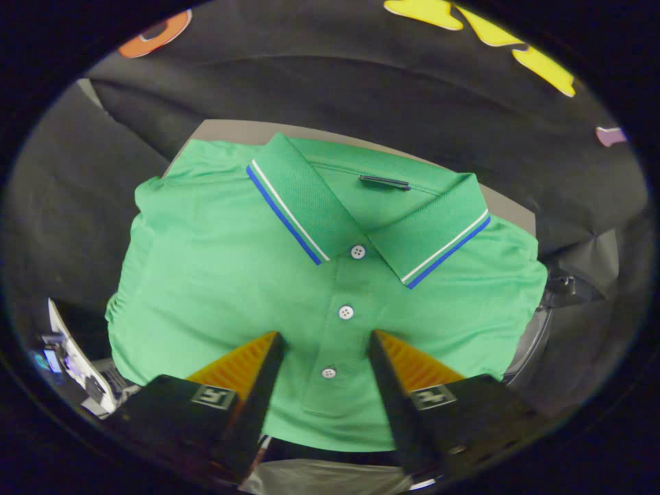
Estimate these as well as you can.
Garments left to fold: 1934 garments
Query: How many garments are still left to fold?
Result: 1934 garments
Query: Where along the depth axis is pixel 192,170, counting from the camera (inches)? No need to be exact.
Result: 5
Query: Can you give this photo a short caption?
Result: A green polo shirt lies on a dark surface in front of a gripper with two orange-and-black fingers.
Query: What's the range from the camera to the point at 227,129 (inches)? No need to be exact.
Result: 6
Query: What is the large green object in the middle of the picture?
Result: It is a green polo shirt with a collar and buttons.
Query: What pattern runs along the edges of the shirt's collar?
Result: The collar edges have white and blue stripes.
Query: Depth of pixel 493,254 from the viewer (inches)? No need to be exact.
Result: 5
